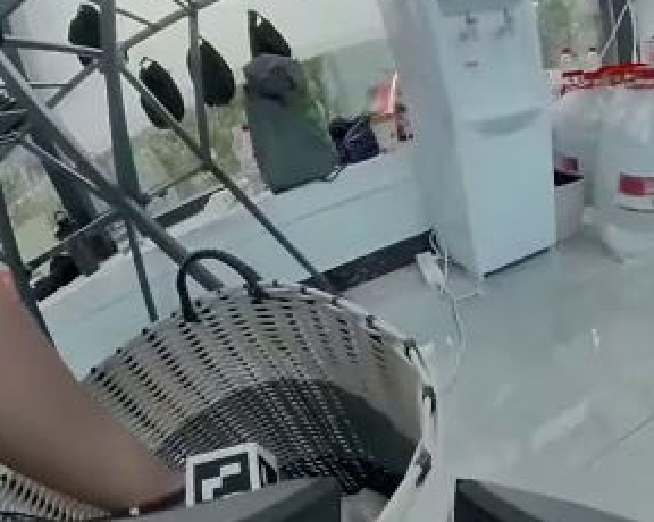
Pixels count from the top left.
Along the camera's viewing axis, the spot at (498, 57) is 0.703 m out.
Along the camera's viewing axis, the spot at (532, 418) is 0.483 m out.
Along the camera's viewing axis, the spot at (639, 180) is 0.652 m out.
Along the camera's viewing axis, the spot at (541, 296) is 0.752 m out.
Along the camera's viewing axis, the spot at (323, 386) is 0.389 m out.
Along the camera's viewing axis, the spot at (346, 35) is 1.201 m out.
